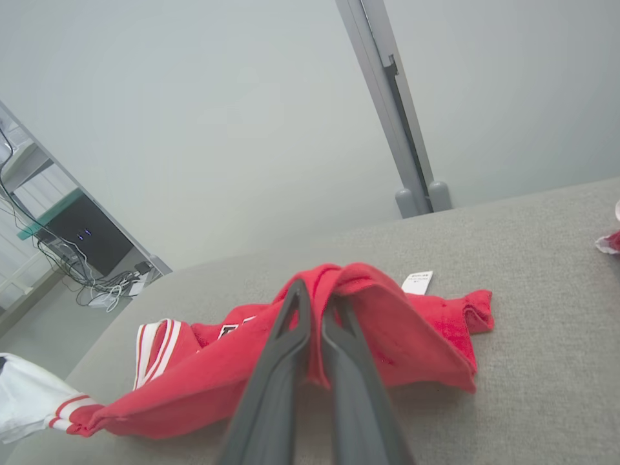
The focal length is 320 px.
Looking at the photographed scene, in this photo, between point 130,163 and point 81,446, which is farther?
point 130,163

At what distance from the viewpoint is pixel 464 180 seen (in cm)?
67.7

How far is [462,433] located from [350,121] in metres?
0.59

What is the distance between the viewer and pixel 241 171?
82.9 centimetres

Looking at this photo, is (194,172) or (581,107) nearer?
(581,107)

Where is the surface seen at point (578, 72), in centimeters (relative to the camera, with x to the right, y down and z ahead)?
(41.8, -25.0, 50.2)

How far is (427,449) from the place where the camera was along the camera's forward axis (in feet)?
0.64

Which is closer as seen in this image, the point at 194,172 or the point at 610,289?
the point at 610,289

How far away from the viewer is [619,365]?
18.3 centimetres

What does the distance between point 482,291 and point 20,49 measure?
108.2 centimetres

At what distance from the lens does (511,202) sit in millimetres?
379

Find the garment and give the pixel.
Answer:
(400,329)

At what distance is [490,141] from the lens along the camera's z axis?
0.61 metres

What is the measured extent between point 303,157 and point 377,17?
303mm

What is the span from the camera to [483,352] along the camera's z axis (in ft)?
0.75

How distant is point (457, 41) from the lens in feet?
1.74

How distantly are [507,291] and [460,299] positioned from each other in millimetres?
44

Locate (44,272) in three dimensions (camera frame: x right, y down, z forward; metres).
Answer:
(-2.061, 0.311, 2.416)
